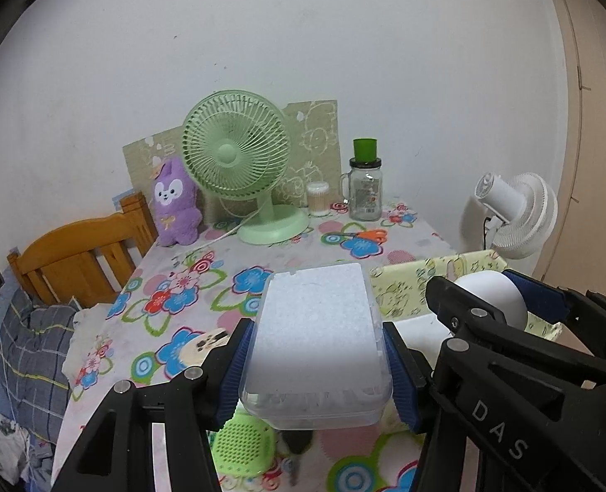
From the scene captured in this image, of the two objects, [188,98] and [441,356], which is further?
[188,98]

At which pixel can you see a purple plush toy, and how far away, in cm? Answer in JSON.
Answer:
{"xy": [175, 205], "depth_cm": 55.3}

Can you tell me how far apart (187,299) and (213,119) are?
0.314 meters

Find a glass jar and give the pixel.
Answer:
(366, 192)

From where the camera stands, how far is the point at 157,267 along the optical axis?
1.705 ft

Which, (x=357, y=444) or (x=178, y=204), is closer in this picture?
(x=357, y=444)

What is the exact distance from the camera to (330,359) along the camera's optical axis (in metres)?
0.088

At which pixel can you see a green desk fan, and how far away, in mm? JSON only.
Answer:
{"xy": [238, 163], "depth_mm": 412}

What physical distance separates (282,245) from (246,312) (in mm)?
191

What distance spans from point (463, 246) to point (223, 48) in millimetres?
1001

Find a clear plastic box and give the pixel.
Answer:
(317, 342)

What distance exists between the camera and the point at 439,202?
72.8cm

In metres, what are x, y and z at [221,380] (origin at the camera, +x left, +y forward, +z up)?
(0.027, 0.072, -0.043)

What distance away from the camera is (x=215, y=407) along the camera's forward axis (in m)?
0.064

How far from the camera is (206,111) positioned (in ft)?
1.227

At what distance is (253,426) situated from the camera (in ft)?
0.689

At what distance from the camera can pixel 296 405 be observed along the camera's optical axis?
0.248 ft

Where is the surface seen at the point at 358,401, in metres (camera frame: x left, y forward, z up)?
(-0.018, 0.073, -0.053)

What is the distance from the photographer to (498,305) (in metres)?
0.102

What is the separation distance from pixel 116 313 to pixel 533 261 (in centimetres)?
161.9

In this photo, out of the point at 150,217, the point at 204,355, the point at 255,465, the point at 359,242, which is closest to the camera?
the point at 255,465

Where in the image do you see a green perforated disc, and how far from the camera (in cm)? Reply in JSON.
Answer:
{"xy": [242, 445], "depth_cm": 19.1}
